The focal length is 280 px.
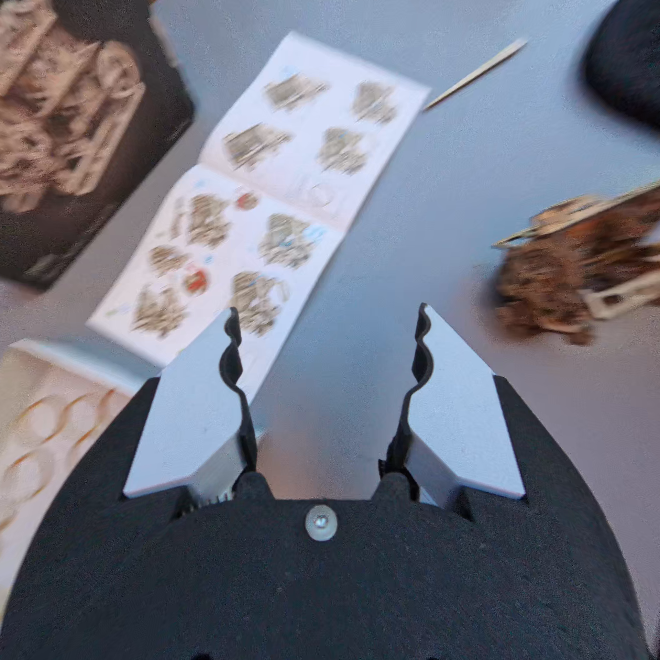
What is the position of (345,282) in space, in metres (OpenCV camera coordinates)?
(0.012, -0.037, 0.216)

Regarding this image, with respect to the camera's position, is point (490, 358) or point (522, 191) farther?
point (522, 191)

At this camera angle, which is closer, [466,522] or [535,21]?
[466,522]

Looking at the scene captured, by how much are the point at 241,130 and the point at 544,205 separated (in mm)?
257

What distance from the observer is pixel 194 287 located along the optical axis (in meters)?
0.21

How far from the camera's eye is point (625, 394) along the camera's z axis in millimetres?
199

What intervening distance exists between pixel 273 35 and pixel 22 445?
15.54 inches

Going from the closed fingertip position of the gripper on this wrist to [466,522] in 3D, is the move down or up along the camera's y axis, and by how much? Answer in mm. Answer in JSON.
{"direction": "down", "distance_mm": 49}

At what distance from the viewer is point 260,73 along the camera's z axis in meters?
0.25

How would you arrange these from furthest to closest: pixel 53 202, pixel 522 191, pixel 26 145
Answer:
1. pixel 522 191
2. pixel 53 202
3. pixel 26 145

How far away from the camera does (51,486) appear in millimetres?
189

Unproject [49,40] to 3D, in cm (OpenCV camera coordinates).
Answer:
(-14.8, -15.3, 14.6)

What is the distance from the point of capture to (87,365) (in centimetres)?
18.0

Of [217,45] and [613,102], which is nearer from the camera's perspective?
[613,102]

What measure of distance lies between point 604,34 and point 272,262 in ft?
1.08

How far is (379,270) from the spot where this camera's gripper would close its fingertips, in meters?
0.08

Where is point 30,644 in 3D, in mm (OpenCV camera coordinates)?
(-44, 46, 41)

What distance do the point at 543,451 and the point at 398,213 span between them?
202 mm

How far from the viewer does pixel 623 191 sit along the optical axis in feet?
0.73

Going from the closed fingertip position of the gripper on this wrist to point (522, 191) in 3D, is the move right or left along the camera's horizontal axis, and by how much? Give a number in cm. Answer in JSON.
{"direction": "right", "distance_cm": 15.7}

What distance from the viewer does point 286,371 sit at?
205 mm

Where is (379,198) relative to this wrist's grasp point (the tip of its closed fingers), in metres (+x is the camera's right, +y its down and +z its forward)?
(0.041, -0.094, 0.075)

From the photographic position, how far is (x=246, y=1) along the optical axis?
265mm

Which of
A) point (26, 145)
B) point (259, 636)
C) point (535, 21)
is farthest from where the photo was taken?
point (535, 21)

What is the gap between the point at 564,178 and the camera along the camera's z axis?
0.743ft

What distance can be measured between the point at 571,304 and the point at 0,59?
31.7 cm

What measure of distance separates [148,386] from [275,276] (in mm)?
140
